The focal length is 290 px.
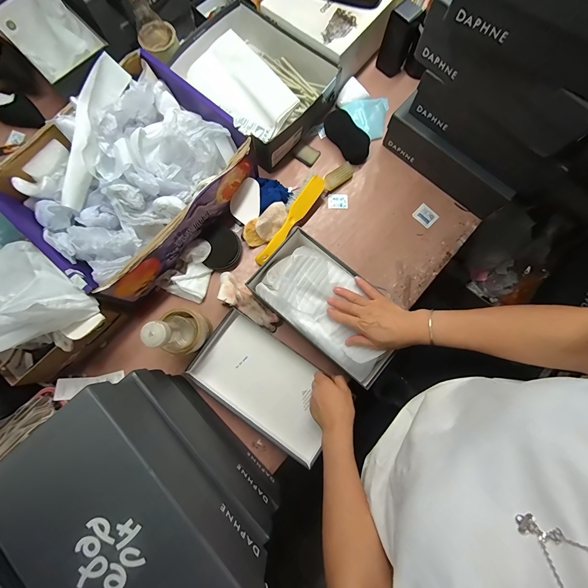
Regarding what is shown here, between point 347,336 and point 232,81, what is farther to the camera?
point 232,81

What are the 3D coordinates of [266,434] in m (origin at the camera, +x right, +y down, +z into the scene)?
(-0.053, 0.270, 0.552)

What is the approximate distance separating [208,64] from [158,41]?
11.9cm

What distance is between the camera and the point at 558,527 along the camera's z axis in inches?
6.86

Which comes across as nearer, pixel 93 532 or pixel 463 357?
pixel 93 532

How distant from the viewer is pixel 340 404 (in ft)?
1.589

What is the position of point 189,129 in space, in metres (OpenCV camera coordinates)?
(-0.196, -0.307, 0.536)

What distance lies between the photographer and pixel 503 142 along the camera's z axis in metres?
0.505

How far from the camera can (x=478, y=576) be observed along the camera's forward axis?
183 millimetres

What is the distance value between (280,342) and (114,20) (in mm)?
798

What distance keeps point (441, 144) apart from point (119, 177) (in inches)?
25.70

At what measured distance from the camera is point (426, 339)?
0.438m

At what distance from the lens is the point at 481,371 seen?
424mm

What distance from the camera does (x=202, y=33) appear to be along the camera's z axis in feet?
2.143

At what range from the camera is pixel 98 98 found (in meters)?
0.509

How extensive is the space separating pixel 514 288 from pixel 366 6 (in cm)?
87.0

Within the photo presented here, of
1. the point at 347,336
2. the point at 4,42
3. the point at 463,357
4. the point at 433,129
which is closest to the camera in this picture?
the point at 463,357

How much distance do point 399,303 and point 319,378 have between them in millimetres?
244

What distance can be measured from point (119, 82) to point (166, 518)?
684mm

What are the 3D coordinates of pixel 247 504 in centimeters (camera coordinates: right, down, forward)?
(-6.6, 29.5, 40.2)

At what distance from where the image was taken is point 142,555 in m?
0.295

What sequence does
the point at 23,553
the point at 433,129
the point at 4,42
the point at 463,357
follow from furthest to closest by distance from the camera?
the point at 4,42
the point at 433,129
the point at 463,357
the point at 23,553

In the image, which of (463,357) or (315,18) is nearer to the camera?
(463,357)
